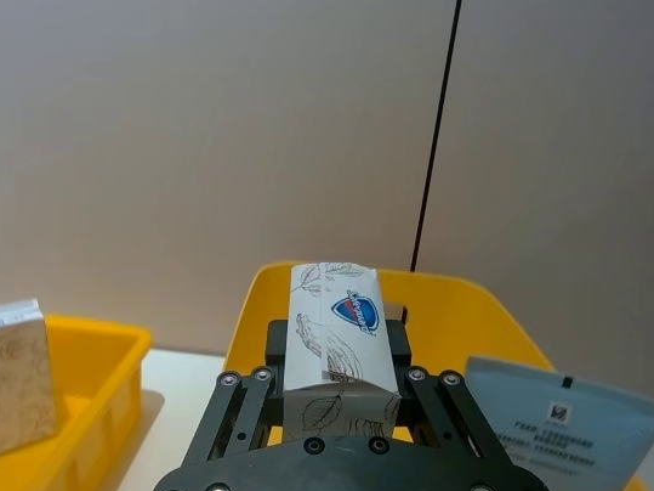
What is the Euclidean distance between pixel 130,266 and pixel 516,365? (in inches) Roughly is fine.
I get 15 inches.

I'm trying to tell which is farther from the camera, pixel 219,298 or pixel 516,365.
I think pixel 219,298.

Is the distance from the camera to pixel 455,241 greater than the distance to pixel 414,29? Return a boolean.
True

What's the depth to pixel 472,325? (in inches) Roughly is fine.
17 inches or so.

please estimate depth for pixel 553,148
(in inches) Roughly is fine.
The depth is 16 inches.

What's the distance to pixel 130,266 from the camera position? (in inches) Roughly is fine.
Depth: 18 inches.

